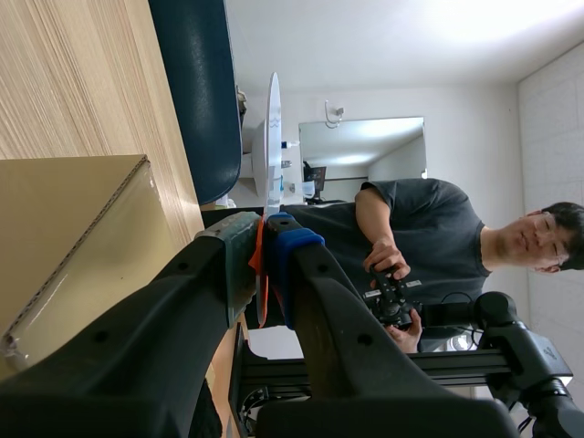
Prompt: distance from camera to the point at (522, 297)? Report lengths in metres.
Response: Roughly 2.685 metres from the viewpoint.

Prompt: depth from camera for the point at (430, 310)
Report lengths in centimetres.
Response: It's roughly 101.9 centimetres from the lens.

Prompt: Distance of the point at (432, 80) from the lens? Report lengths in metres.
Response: Its depth is about 2.591 metres.

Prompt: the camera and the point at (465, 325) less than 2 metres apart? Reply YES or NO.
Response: YES

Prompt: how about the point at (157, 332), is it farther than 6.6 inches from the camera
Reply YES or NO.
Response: NO

